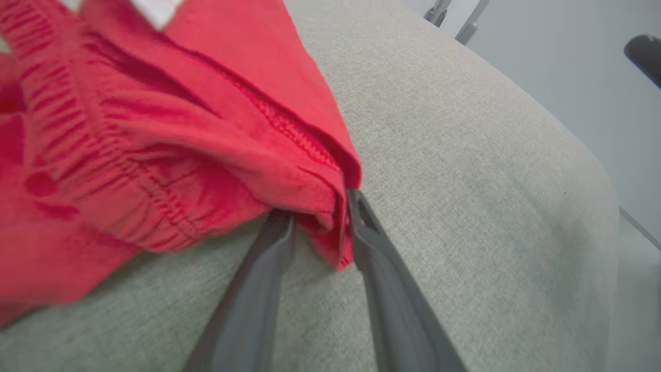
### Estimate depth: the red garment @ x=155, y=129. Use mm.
From where the picture was taken, the red garment @ x=155, y=129 is about 67 mm away.

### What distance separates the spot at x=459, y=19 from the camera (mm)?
From the lens, the spot at x=459, y=19 is about 1018 mm away.

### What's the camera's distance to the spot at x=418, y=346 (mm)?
The spot at x=418, y=346 is at a depth of 52 mm.

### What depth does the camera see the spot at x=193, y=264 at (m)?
The spot at x=193, y=264 appears at a camera distance of 0.105 m.

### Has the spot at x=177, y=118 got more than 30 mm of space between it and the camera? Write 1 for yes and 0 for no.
1

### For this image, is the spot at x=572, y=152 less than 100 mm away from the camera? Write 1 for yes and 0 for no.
0

